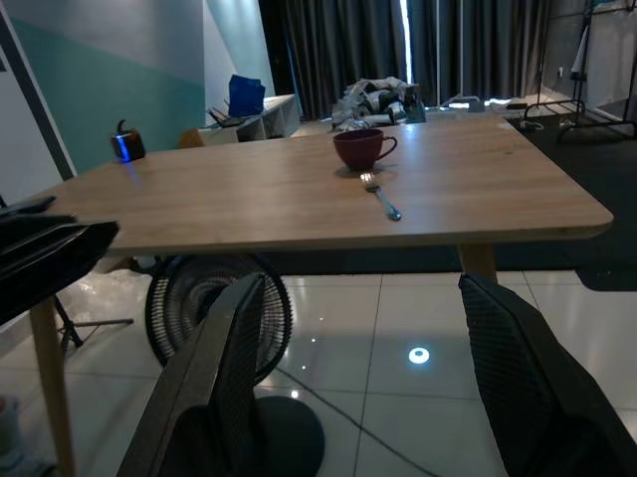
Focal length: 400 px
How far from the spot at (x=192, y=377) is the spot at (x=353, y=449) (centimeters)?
112.8 centimeters
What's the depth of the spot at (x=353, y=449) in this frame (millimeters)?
1057 millimeters
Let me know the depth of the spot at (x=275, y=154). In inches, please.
38.7 inches
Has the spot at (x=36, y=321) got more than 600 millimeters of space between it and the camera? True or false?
True
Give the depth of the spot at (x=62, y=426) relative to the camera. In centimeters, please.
97.6 centimeters
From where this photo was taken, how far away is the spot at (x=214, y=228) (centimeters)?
62.7 centimeters
